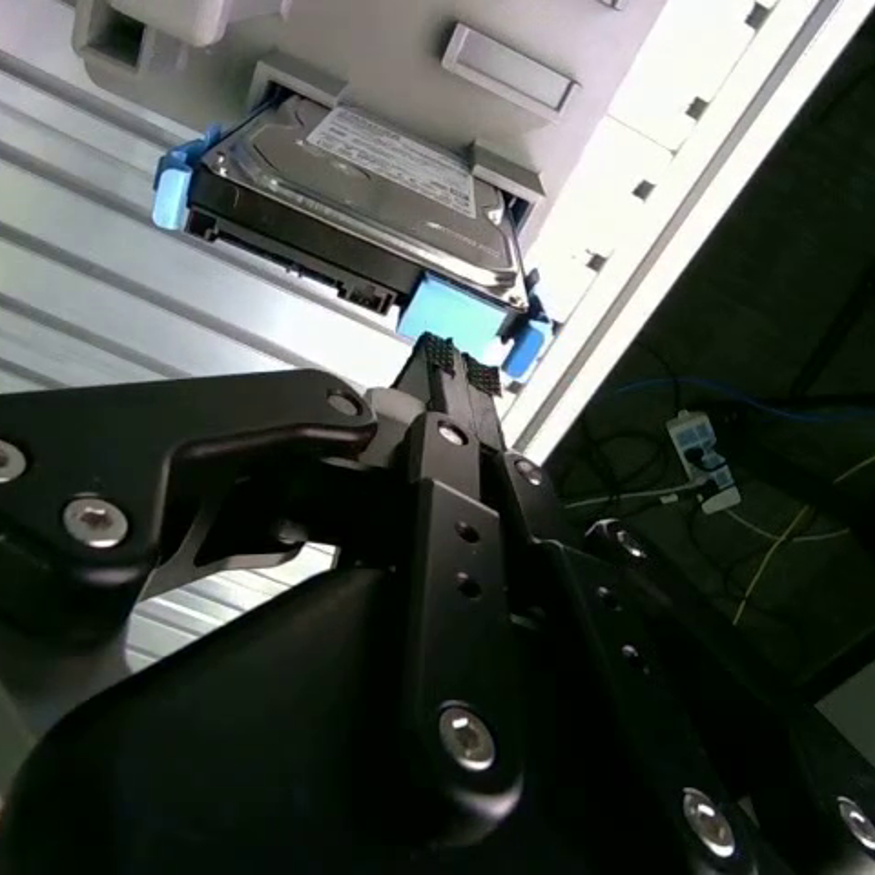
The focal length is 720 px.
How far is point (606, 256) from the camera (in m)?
0.357
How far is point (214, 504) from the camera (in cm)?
9.7
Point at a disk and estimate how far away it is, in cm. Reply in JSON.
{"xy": [354, 190], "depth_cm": 21.7}
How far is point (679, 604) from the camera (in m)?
0.109
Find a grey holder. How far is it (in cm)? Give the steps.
Location: (505, 68)
Edge pixels: (447, 42), (565, 103)
Size in the image = √((565 - 447)² + (103 - 42)²) = 133 px
Real size ≈ 5.6 cm
Distance from the camera = focal length · real size / size in the image = 720 · 5.6 / 133 = 30.3 cm
